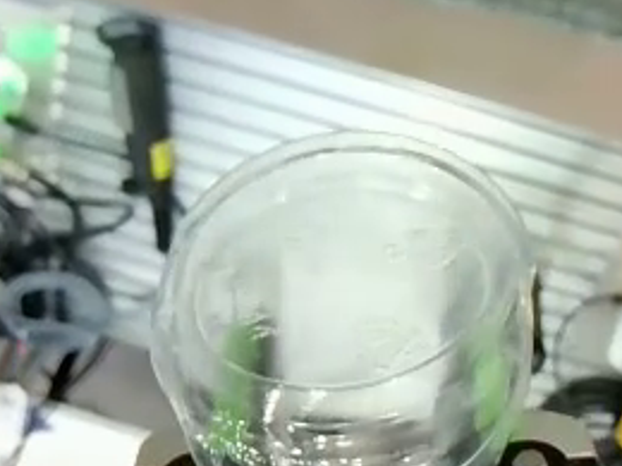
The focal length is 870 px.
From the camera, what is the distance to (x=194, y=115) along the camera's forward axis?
83.5cm

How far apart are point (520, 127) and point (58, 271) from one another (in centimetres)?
52.5

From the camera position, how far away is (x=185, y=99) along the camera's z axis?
2.714ft

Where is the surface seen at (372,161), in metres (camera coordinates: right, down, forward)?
(0.008, -0.010, 0.122)

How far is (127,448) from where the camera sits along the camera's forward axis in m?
1.013

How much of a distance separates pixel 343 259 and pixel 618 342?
854 millimetres

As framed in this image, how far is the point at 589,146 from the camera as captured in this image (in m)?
0.796

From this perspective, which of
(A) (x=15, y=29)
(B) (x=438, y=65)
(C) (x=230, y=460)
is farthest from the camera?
(A) (x=15, y=29)

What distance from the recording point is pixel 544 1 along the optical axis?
50.4 cm

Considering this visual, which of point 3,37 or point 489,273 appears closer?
point 489,273

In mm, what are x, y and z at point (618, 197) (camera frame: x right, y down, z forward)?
(300, -32, 826)

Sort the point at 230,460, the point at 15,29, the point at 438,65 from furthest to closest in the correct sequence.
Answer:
the point at 15,29 → the point at 438,65 → the point at 230,460

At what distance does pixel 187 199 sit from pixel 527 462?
2.657 ft

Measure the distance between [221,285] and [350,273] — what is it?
0.017 m

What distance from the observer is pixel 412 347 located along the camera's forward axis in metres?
0.105

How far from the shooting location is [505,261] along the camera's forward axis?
11.0 cm

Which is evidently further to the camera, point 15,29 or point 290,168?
point 15,29

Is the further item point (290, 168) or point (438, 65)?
point (438, 65)

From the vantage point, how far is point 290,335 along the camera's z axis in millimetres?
108

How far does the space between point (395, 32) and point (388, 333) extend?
1.699 ft

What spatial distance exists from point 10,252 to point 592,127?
65.4 centimetres

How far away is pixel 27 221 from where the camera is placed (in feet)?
3.063

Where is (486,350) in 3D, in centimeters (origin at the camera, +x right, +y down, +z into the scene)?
(2.1, 1.4, 10.4)
